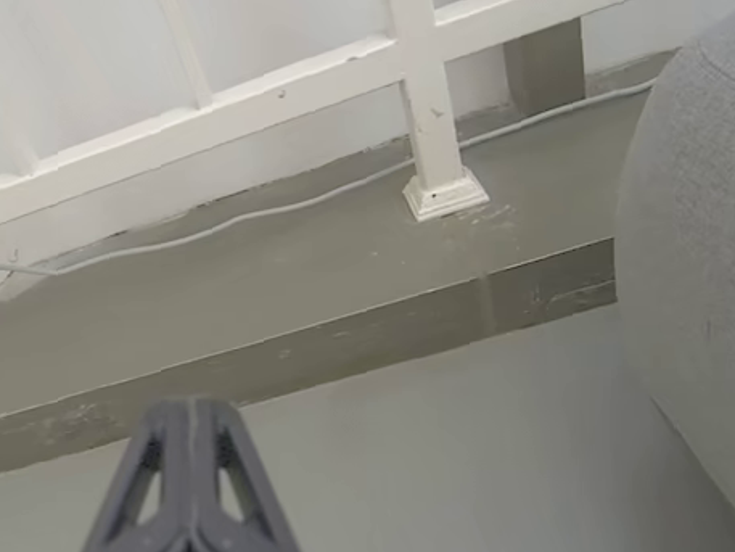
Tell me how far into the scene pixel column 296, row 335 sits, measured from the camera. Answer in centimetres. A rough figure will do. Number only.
76

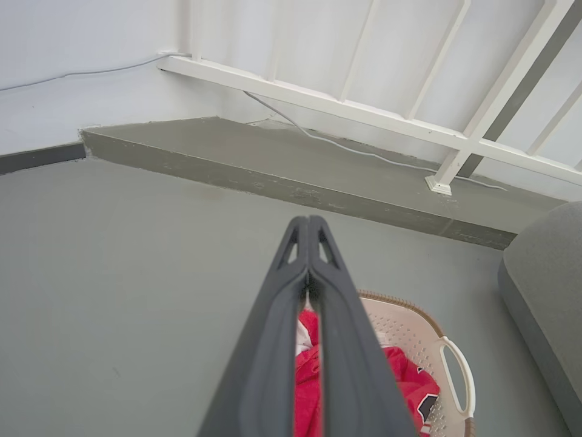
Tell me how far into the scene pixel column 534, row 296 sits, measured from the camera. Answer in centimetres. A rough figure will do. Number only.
58

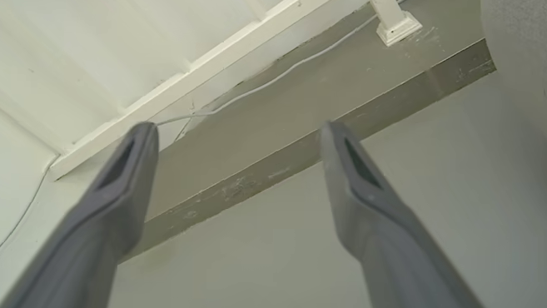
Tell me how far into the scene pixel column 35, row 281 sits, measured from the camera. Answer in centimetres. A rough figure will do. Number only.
6

